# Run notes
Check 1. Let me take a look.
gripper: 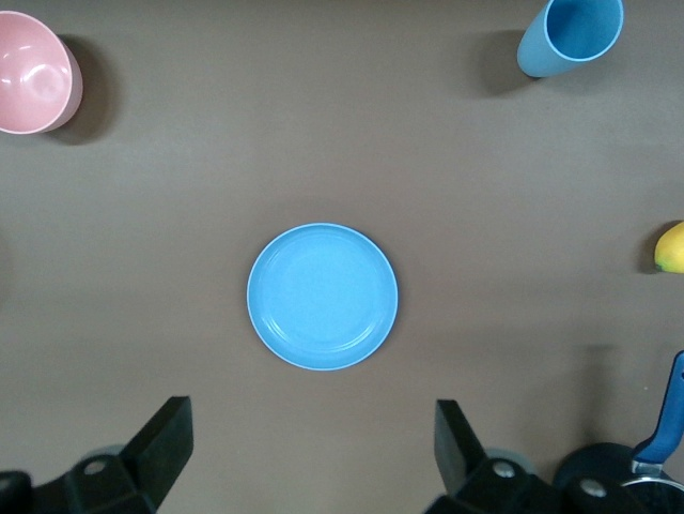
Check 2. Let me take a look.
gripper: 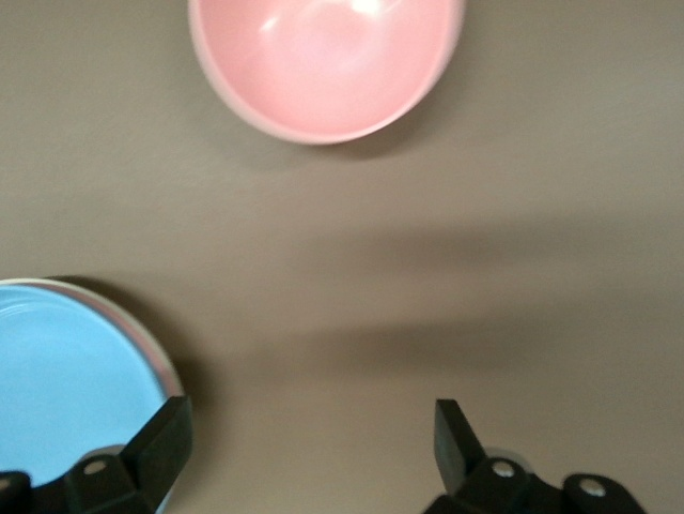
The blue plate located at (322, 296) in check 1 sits 0.566 m from the camera.
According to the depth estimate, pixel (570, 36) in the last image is 0.259 m from the camera.
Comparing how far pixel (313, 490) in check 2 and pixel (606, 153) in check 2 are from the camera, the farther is pixel (313, 490) in check 2.
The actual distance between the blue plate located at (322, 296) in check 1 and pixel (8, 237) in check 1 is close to 0.443 m.
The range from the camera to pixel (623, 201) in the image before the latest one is 0.542 m.
